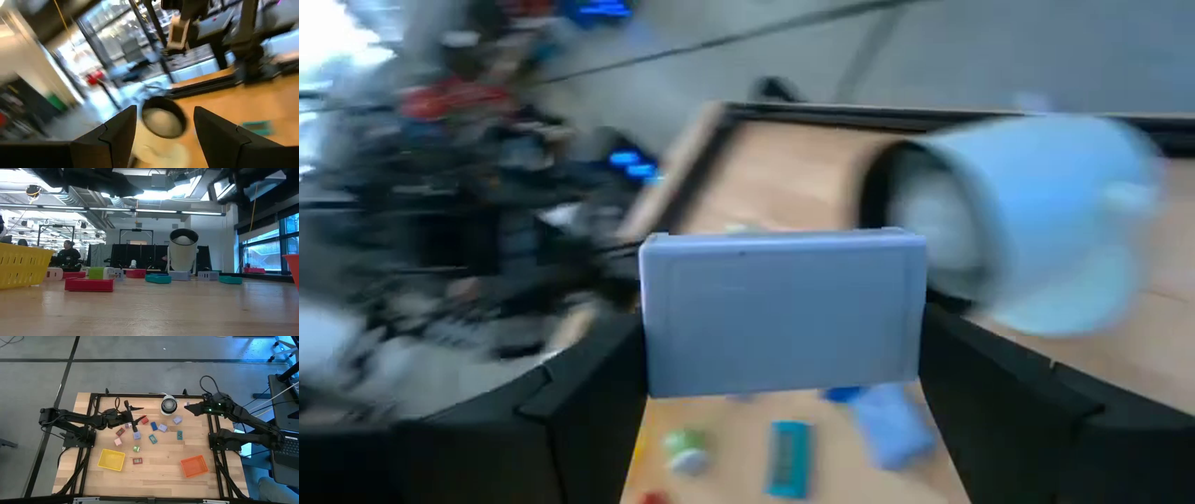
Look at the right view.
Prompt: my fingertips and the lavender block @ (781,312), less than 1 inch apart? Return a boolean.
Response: True

